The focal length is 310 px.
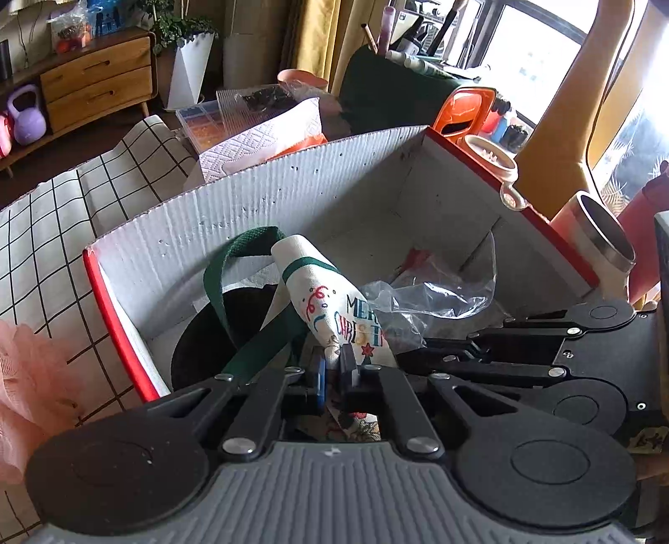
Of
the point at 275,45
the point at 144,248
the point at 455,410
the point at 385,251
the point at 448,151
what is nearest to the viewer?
the point at 455,410

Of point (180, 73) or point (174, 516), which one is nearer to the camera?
point (174, 516)

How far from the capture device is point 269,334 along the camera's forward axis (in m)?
0.14

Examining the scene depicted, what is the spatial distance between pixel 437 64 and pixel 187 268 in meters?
0.33

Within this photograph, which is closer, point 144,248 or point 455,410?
point 455,410

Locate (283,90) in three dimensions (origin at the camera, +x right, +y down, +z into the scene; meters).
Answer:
(-0.056, -0.219, 0.316)

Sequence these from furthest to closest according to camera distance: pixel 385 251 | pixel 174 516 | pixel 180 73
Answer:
1. pixel 180 73
2. pixel 385 251
3. pixel 174 516

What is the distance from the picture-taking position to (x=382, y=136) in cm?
21.4

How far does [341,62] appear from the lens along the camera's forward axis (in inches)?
47.62

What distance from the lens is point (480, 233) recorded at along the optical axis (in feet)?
0.82

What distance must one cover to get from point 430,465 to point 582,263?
8.98 inches

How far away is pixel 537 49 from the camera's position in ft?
4.97

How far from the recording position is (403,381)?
0.09 meters

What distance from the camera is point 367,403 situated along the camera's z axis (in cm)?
9.2

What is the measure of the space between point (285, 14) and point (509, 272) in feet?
4.73

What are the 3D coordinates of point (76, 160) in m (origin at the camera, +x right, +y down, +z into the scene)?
(-1.077, -0.496, 0.923)

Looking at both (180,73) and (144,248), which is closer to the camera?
(144,248)

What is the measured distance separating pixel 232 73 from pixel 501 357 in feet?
5.33

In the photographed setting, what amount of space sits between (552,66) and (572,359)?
2.67m

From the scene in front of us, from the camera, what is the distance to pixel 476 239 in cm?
25.6

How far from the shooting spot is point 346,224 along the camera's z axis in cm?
27.3

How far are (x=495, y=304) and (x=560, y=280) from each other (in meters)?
0.07

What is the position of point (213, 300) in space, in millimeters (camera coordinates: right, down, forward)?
(-67, 13, 168)
